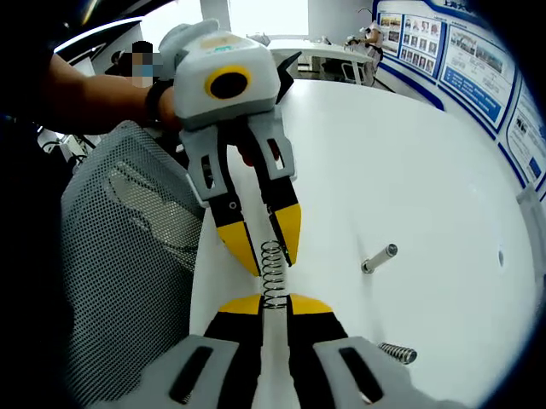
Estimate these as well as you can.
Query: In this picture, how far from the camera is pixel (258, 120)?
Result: around 13.1 cm
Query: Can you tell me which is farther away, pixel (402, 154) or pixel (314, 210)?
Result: pixel (402, 154)
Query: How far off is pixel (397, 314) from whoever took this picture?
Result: around 14.4 cm
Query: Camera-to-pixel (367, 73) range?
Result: around 157.7 cm
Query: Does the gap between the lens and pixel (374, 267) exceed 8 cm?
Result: yes
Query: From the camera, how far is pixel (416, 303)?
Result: around 14.5 cm
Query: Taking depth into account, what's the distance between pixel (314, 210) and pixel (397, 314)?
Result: around 16.6 cm
